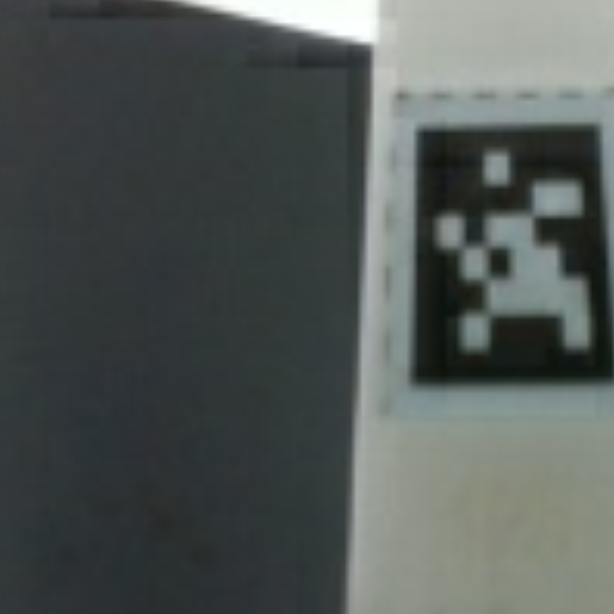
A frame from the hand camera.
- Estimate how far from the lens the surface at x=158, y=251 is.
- roughly 11.1 inches
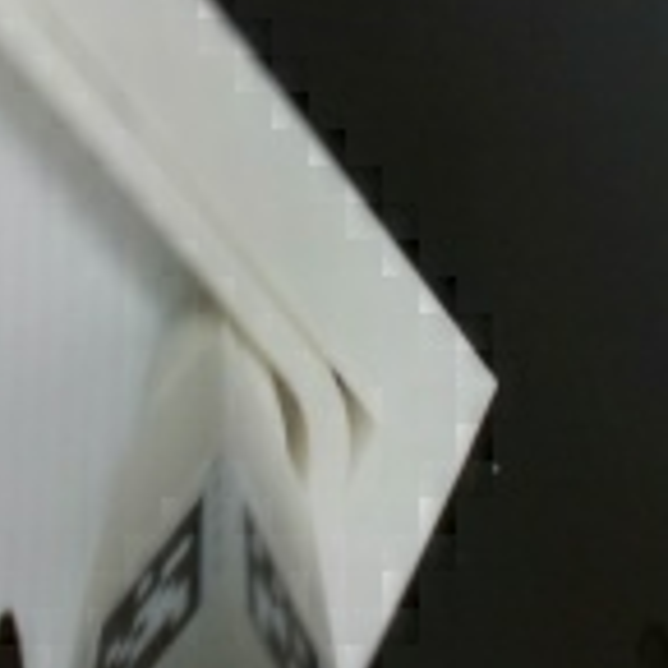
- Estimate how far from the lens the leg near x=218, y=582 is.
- roughly 3.5 inches
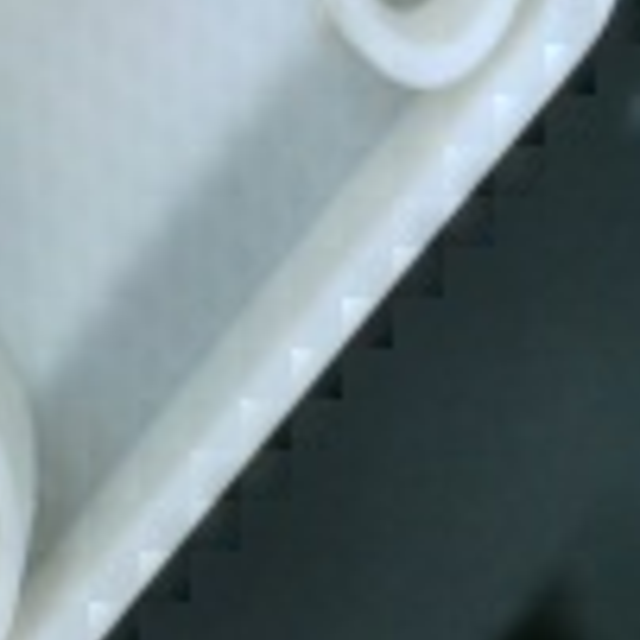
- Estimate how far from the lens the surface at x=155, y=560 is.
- roughly 6.3 inches
